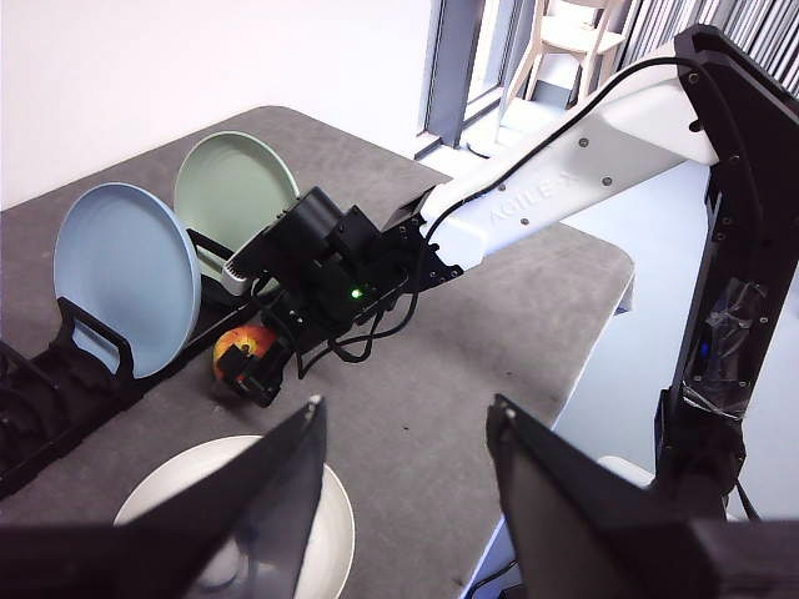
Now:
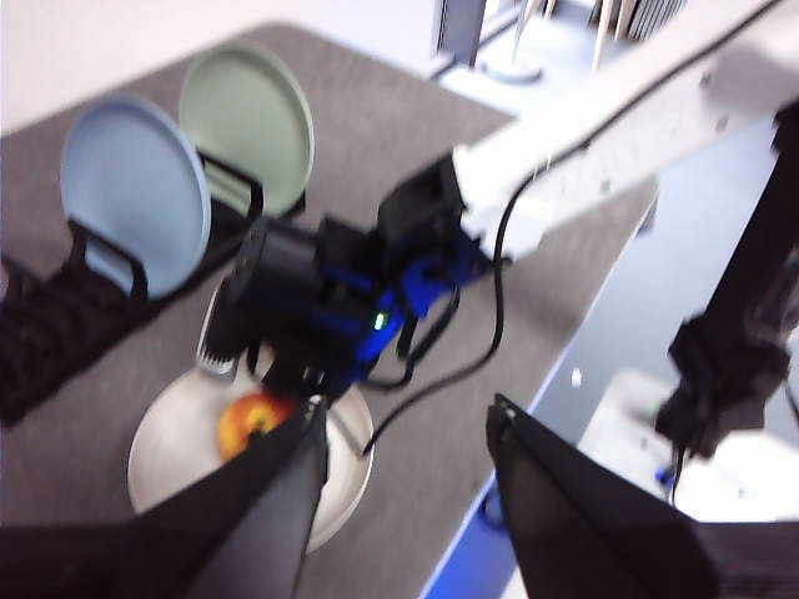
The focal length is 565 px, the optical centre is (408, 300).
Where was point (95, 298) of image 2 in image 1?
[79, 378]
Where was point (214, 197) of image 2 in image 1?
[204, 276]
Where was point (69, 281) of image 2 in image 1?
[55, 360]
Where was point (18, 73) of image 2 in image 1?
[16, 153]
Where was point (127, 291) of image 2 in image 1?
[114, 369]
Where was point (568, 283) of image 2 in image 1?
[551, 362]
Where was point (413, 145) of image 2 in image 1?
hidden
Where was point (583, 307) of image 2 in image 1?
[566, 387]
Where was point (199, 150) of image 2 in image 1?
[190, 231]
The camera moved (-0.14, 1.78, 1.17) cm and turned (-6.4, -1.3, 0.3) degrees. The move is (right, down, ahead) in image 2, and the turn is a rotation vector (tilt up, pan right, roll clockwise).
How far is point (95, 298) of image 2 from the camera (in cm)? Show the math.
In image 1: (79, 378)
Lens distortion: small
Without the rotation = (79, 378) rotated by (6.4, 1.3, -0.3) degrees = (99, 315)
Shift in y = 315 - 298 = 17 px
Pixels from centre = 315 - 300 = 15 px
Depth = (focal length * move down - pixels from centre * move ahead) / shift = (565 * 1.78 - 15 * 1.17) / 17 = (1005.7 - 17.55) / 17 = 988.15 / 17 = 58.1 cm
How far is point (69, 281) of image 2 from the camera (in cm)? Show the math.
In image 1: (55, 360)
Lens distortion: small
Without the rotation = (55, 360) rotated by (6.4, 1.3, -0.3) degrees = (75, 298)
Shift in y = 298 - 281 = 17 px
Pixels from centre = 298 - 300 = -2 px
Depth = (focal length * move down - pixels from centre * move ahead) / shift = (565 * 1.78 - (-2) * 1.17) / 17 = (1005.7 - (-2.34)) / 17 = 1008.04 / 17 = 59.3 cm
